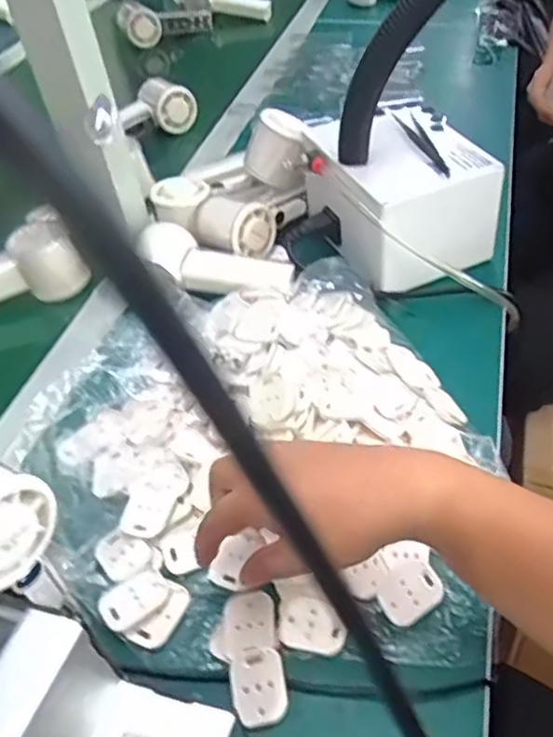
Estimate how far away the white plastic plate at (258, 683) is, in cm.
37.9
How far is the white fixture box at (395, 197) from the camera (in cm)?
63.3
